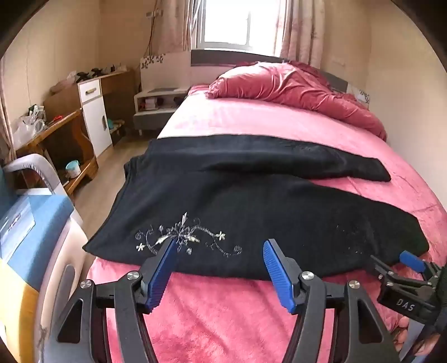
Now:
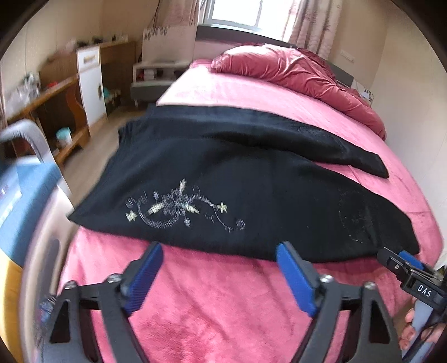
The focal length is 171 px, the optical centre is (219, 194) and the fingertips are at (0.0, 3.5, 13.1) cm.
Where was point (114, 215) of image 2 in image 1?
[125, 247]
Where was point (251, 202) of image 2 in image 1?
[247, 228]
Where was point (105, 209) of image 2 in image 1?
[117, 242]
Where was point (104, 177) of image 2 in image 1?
[114, 211]
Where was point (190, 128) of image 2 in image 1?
[189, 161]
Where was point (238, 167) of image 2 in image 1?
[235, 196]
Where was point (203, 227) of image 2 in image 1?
[203, 254]
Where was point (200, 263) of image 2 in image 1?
[202, 285]
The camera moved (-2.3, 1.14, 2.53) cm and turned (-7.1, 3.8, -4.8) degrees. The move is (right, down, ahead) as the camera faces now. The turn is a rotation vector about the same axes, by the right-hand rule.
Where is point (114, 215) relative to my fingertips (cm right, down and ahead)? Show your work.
In image 1: (125, 247)
Lens distortion: too large to triangulate
Depth by eye ≈ 20.1 cm
Right of the camera ≈ -14.4 cm
Down from the camera ≈ 3.0 cm
From the fingertips = (right, down, depth) − fingertips = (-14.4, 3.0, 20.1) − (0.0, 3.5, 13.1) = (-14.4, -0.5, 7.0) cm
Is that point where the fingertips would close? no
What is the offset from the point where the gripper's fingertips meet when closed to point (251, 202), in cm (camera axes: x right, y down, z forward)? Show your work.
In image 1: (247, 228)
Lens distortion: small
Without the rotation = (247, 228) rotated by (7.1, -3.8, 4.8) degrees = (233, 208)
Shift in x = 233 − 251 = -18 px
Pixels from centre = 233 − 219 = 14 px
Depth = (focal length × move right − pixels from centre × move ahead) / shift = (171 × (-2.3) − 14 × 2.53) / (-18) = (-393.3 − 35.42) / (-18) = -428.72 / (-18) = 23.8 cm
Right of the camera = (x − centre x) × depth / focal length = (251 − 219) × 23.8 / 171 = 4.5 cm
Down from the camera = (y − centre y) × depth / focal length = (202 − 194) × 23.8 / 171 = 1.1 cm
From the fingertips = (right, down, depth) − fingertips = (4.5, 1.1, 23.8) − (0.0, 3.5, 13.1) = (4.5, -2.4, 10.7) cm
Is that point where the fingertips would close? no
